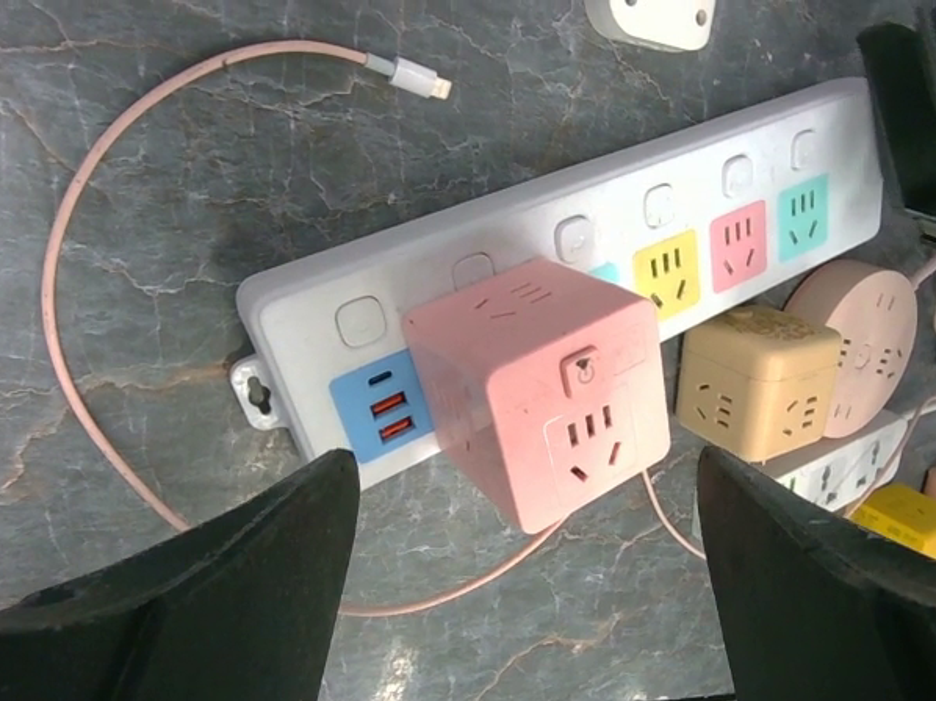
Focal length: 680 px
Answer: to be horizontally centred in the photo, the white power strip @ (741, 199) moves left.
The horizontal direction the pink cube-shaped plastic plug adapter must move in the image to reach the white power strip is right.
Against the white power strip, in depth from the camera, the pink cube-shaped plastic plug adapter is closer.
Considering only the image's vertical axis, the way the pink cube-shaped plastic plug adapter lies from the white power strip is down.
